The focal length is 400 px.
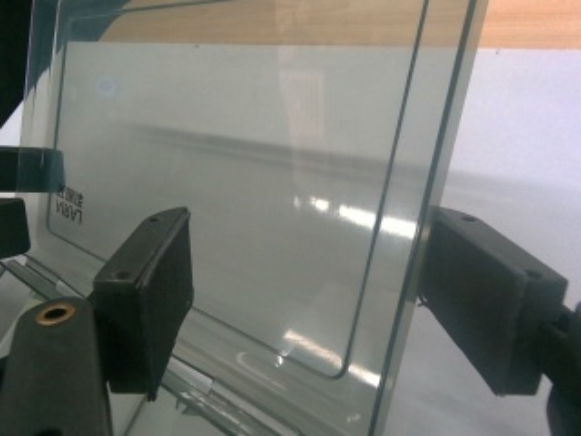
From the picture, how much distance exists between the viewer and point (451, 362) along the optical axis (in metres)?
0.132

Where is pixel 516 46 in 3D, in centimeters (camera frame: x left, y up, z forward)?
(-11.4, 8.7, 20.4)

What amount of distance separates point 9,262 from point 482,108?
0.750ft

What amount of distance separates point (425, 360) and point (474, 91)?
0.116 meters

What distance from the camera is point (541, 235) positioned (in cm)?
13.9

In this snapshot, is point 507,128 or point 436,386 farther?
point 507,128

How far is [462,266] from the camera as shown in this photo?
78mm

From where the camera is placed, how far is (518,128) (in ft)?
0.527

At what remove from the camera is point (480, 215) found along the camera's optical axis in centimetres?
15.0

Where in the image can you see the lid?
[249, 164]

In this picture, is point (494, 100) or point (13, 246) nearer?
point (13, 246)

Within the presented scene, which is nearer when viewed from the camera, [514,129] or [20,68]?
[514,129]

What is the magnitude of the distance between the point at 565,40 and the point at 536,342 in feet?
0.622

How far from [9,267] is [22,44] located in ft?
3.377

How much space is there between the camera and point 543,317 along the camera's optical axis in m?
0.065

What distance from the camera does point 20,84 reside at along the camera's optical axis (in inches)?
37.89

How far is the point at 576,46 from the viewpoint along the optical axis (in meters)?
0.191

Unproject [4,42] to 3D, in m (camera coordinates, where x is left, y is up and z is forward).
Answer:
(0.689, 0.423, 0.908)
